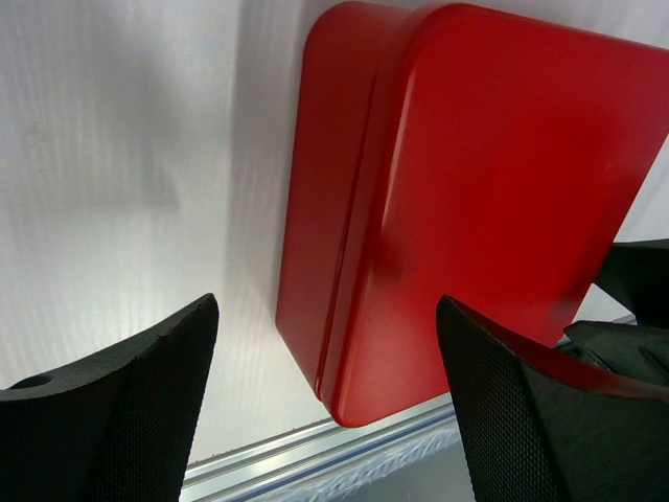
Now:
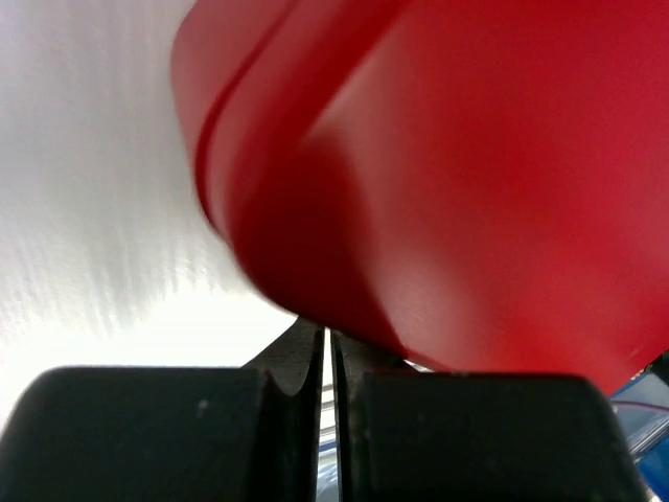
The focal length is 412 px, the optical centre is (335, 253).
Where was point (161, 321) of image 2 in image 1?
[246, 378]
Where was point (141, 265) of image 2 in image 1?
[244, 347]
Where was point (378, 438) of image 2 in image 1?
on the gripper
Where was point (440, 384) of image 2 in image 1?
on the gripper
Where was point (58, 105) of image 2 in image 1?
[227, 279]
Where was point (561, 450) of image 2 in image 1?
on the gripper
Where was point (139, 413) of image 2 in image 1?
on the gripper
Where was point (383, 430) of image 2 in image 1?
on the gripper
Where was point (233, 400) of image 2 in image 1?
on the gripper
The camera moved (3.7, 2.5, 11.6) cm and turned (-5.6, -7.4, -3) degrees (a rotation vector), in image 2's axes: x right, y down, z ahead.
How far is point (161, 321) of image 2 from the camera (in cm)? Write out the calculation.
In image 1: (246, 378)
Lens distortion: small
With the camera's turn undone = (246, 378) rotated by (5.6, 7.4, 3) degrees = (297, 330)
Shift in x = 297 - 161 = 136 px
Pixels from centre = 297 - 335 = -38 px
Depth = (focal length × move right - pixels from centre × move ahead) / shift = (412 × 3.7 - (-38) × 11.6) / 136 = (1524.4 - (-440.8)) / 136 = 1965.2 / 136 = 14.5 cm
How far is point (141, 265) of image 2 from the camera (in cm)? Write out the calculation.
In image 1: (244, 347)
Lens distortion: small
With the camera's turn undone = (244, 347) rotated by (5.6, 7.4, 3) degrees = (296, 301)
Shift in x = 296 - 141 = 155 px
Pixels from centre = 296 - 335 = -39 px
Depth = (focal length × move right - pixels from centre × move ahead) / shift = (412 × 3.7 - (-39) × 11.6) / 155 = (1524.4 - (-452.4)) / 155 = 1976.8 / 155 = 12.8 cm
